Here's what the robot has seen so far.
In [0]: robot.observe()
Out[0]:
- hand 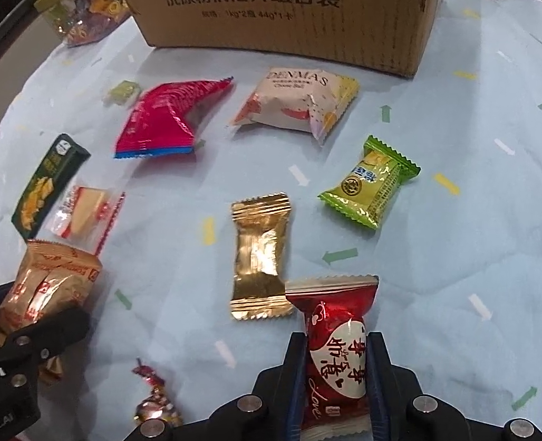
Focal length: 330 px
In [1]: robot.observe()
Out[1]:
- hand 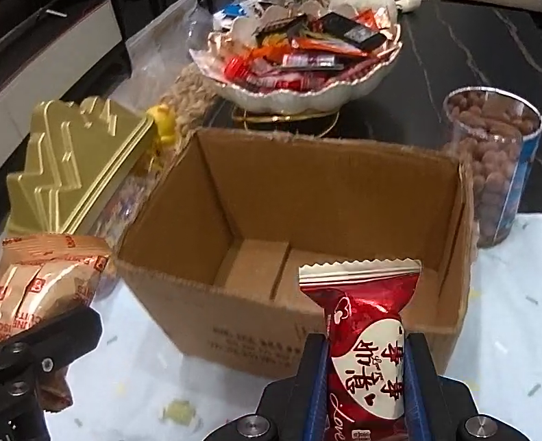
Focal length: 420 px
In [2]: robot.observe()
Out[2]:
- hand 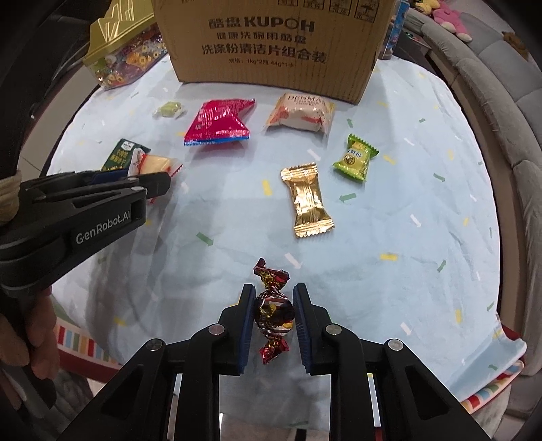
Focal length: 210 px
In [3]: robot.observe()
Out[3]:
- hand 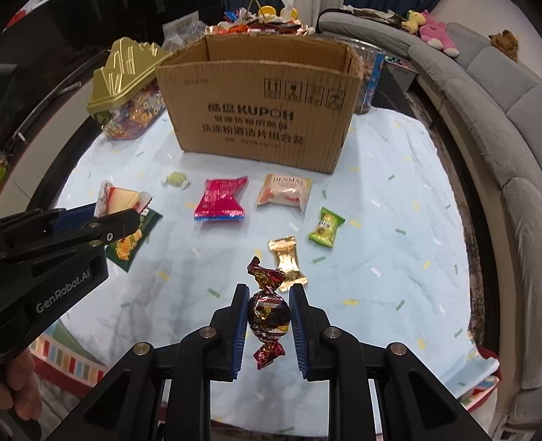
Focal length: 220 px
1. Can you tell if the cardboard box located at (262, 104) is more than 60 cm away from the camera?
No.
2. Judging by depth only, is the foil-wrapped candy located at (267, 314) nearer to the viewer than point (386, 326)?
Yes.
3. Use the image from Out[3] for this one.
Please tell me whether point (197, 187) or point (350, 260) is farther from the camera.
point (197, 187)
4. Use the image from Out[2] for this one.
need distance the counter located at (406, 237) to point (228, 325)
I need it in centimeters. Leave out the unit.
15.5
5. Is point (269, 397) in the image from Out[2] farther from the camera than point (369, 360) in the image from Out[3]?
Yes.
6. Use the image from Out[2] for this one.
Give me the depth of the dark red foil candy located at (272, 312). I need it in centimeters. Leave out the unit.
10.7
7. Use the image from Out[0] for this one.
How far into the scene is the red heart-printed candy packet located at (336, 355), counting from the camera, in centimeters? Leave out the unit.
9.5
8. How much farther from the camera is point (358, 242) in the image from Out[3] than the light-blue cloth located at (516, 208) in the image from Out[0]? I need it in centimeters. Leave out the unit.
11.7
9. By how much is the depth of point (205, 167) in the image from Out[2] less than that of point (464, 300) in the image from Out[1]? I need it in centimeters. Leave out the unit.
4.1
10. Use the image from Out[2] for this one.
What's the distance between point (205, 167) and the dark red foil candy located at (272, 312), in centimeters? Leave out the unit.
13.4
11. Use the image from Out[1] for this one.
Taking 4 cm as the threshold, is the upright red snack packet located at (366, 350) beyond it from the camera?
Yes.
